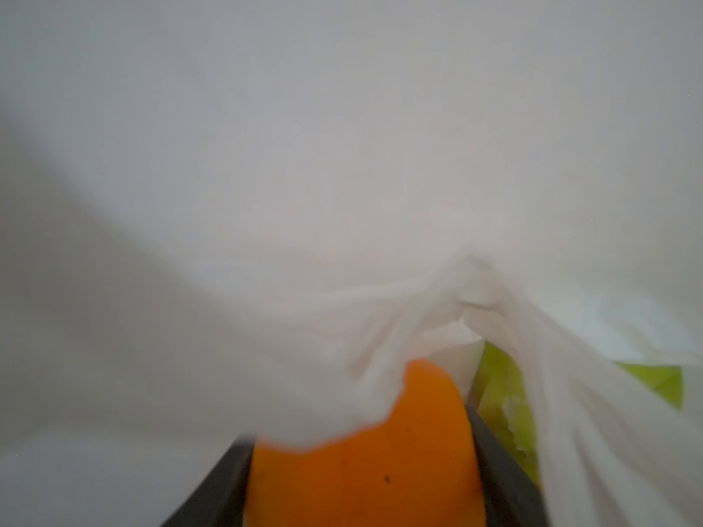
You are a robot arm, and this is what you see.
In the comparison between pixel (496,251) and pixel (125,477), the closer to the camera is pixel (125,477).
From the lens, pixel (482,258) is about 0.166 metres away.
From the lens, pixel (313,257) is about 0.157 metres away.
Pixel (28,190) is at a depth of 0.149 metres.
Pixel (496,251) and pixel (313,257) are 0.105 metres apart.
